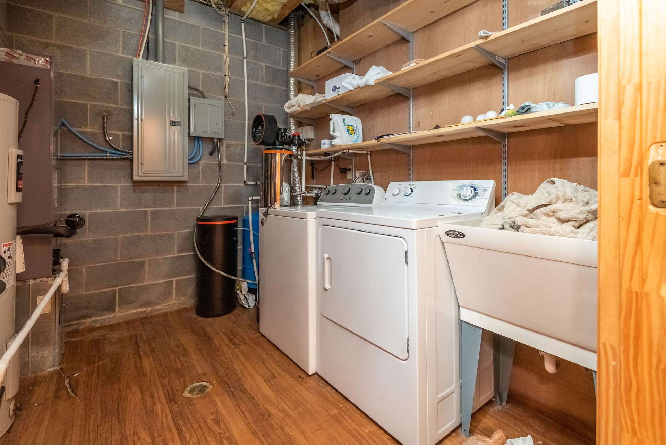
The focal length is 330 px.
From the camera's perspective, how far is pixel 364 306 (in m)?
1.46

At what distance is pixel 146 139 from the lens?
242cm

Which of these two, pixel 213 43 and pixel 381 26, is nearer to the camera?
pixel 381 26

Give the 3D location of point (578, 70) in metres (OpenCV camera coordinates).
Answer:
(1.04, -0.64, 1.39)

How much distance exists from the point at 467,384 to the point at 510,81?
144 cm

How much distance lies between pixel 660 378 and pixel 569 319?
1.65ft

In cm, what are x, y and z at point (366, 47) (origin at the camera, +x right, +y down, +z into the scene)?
(23, -124, 231)

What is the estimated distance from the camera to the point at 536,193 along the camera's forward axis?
124 cm

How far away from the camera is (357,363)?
1.53m

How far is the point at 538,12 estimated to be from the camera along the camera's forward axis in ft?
4.90

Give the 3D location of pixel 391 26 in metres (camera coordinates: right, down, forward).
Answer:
(0.36, -1.21, 2.02)

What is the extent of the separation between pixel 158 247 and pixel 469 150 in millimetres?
2398

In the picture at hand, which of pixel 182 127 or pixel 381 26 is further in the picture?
pixel 182 127

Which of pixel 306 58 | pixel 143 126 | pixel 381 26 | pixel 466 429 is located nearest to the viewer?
pixel 466 429

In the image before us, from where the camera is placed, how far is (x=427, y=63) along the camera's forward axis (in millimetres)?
1696

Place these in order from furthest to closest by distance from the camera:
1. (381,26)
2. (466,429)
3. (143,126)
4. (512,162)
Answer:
(143,126) → (381,26) → (512,162) → (466,429)

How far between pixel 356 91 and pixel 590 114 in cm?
135

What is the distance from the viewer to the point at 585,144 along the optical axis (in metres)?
1.38

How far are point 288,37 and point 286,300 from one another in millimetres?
2481

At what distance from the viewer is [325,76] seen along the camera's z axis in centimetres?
291

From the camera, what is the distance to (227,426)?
144 centimetres

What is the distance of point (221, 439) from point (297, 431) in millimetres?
315

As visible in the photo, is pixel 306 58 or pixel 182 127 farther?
pixel 306 58
